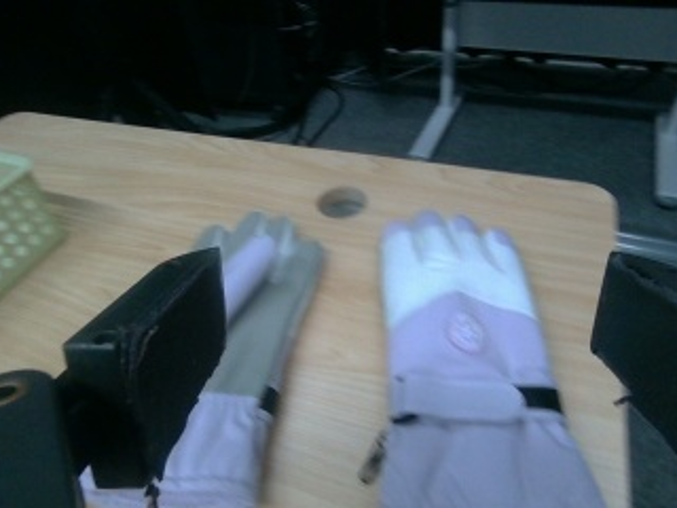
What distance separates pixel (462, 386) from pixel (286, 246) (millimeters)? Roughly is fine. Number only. 191
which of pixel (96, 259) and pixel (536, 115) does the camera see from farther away pixel (536, 115)
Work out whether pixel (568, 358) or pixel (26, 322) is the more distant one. pixel (26, 322)
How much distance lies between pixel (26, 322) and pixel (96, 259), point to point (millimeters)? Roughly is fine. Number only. 78
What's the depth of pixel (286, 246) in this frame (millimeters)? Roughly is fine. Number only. 390
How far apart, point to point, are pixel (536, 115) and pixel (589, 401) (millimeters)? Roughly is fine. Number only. 1595
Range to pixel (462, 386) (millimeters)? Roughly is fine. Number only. 263
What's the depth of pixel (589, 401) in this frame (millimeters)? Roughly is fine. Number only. 285
